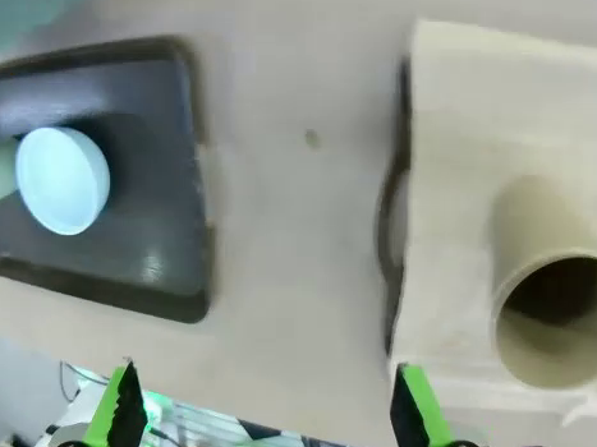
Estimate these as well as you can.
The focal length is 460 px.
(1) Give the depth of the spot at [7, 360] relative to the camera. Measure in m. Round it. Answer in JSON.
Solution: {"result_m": 2.35}
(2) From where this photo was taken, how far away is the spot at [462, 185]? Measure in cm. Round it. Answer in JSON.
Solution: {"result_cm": 36}
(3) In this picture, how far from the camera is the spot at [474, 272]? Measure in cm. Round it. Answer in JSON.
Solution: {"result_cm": 38}
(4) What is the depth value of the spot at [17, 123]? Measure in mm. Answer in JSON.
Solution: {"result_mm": 475}
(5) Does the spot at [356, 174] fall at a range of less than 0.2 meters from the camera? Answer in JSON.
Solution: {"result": false}
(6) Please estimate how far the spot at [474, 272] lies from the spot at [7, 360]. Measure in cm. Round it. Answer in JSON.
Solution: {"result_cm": 287}
